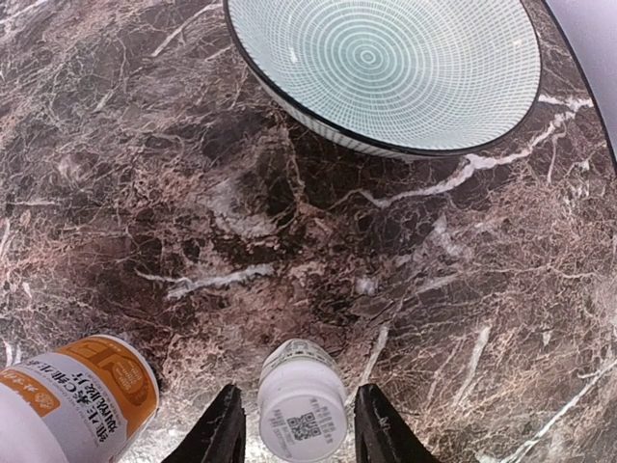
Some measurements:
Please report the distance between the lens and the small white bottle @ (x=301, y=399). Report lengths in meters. approx. 0.082 metres
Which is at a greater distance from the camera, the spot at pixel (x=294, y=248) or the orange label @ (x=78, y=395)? the spot at pixel (x=294, y=248)
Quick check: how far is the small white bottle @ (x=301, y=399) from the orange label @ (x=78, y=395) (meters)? approx. 0.068 metres
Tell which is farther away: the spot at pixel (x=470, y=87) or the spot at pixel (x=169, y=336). the spot at pixel (x=169, y=336)
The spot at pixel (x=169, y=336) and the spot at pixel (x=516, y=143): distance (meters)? approx. 0.194 metres
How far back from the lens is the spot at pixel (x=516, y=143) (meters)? approx. 0.145 metres
